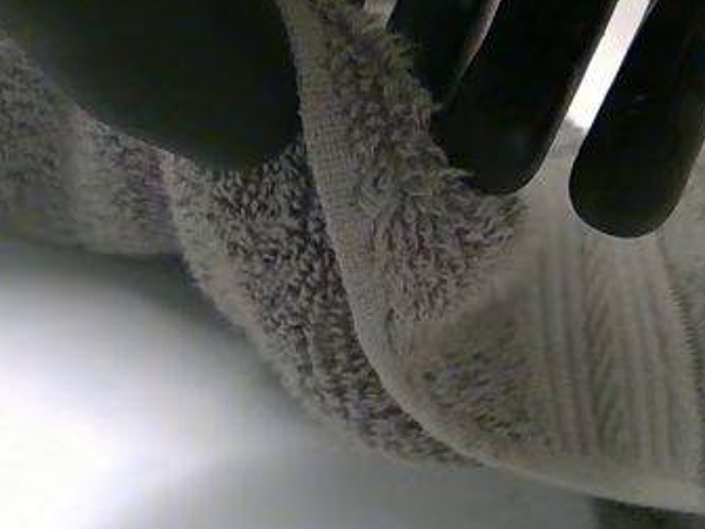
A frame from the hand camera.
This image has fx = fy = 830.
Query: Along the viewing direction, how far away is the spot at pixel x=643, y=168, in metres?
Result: 0.117 metres
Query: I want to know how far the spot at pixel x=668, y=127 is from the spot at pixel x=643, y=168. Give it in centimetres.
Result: 0.7 centimetres
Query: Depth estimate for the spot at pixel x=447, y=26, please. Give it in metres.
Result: 0.142 metres
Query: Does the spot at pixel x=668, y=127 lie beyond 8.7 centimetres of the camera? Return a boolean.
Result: true
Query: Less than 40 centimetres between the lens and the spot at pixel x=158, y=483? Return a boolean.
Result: true
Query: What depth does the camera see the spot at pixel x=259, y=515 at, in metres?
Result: 0.176 metres
